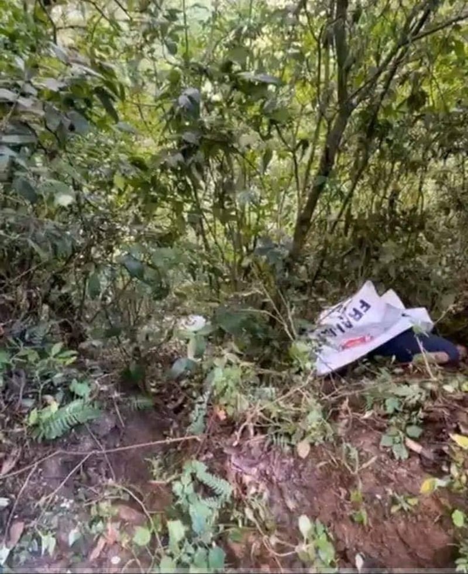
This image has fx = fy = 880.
Give your best guess for how wide the fern frond at (65, 419) is.
0.12 m
